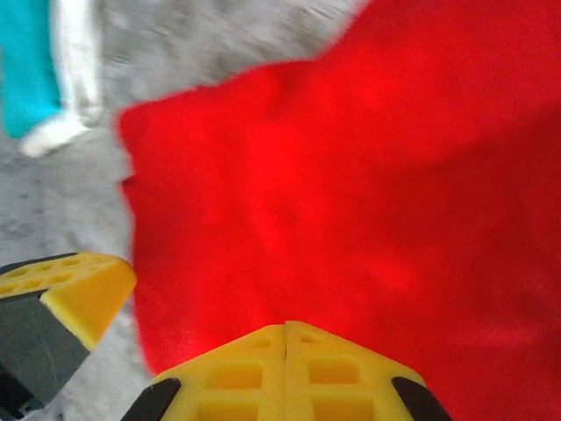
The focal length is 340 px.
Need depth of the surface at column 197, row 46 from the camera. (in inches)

8.8 in.

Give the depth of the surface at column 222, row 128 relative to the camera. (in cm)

Maybe 18.8 cm.

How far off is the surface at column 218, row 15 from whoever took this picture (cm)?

Roughly 20.6 cm.

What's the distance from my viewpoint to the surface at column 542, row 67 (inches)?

3.9 in, roughly.

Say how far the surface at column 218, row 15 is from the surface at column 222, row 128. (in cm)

My estimate is 7.6 cm.

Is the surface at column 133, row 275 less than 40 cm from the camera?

Yes

